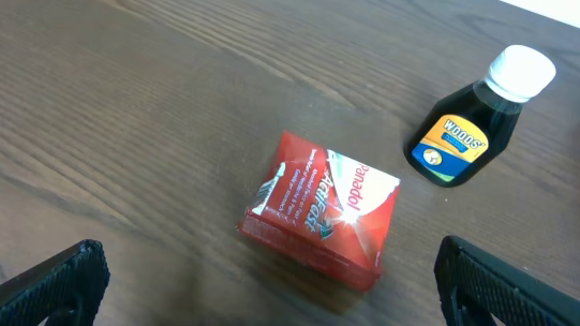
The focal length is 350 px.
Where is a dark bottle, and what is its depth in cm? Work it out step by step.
Pixel: (461, 136)
Opposite edges: (417, 170), (549, 61)
Apparent span = sqrt((549 - 417)^2 + (170 - 61)^2) = 171 px
Actual span: about 11.1 cm
Depth = focal length * actual span / apparent span = 350 * 11.1 / 171 = 22.7 cm
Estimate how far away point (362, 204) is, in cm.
21.2
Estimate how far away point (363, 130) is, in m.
0.297
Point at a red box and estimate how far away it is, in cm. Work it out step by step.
Pixel: (318, 217)
Opposite edges: (265, 182), (385, 237)
Apparent span = sqrt((385 - 265)^2 + (237 - 182)^2) = 132 px
Actual span: about 7.8 cm
Depth = focal length * actual span / apparent span = 350 * 7.8 / 132 = 20.7 cm
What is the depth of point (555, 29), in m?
0.475
